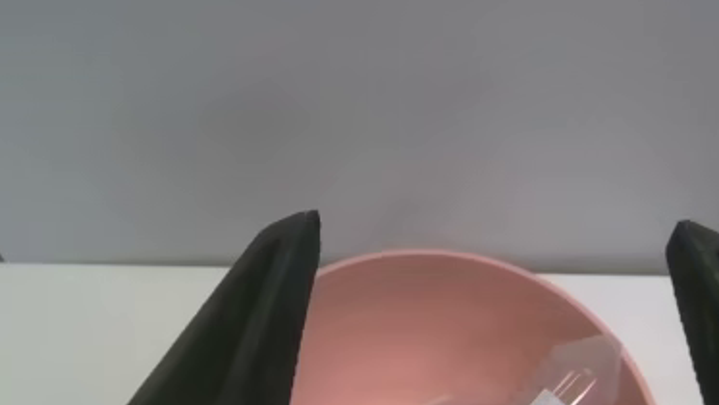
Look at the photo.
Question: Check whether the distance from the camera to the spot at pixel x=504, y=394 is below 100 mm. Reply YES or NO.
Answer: NO

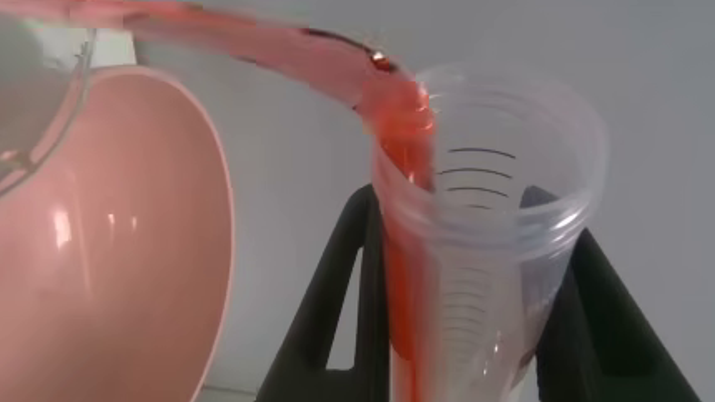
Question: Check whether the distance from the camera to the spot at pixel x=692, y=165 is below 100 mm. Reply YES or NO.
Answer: NO

